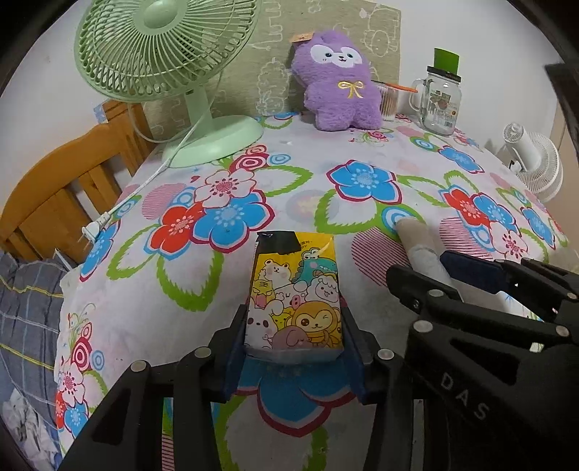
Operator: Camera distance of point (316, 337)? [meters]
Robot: 0.097
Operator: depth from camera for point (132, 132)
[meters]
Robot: 0.304
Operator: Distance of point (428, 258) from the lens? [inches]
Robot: 5.1
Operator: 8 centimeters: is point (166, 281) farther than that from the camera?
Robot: yes
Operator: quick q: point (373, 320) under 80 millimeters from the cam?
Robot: no
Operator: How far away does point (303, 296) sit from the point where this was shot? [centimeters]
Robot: 11.0
